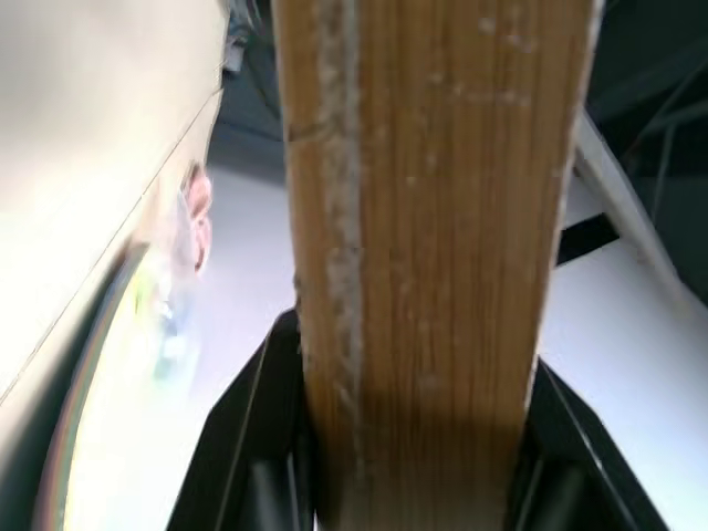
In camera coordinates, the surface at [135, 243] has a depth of thirty-eight centimetres.
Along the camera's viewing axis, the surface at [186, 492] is five centimetres out.
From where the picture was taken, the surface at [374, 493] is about six centimetres away.
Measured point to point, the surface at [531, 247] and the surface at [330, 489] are five centimetres apart.
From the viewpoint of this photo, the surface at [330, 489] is six centimetres away.
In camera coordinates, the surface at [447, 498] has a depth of six centimetres.
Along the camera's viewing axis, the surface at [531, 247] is five centimetres out.
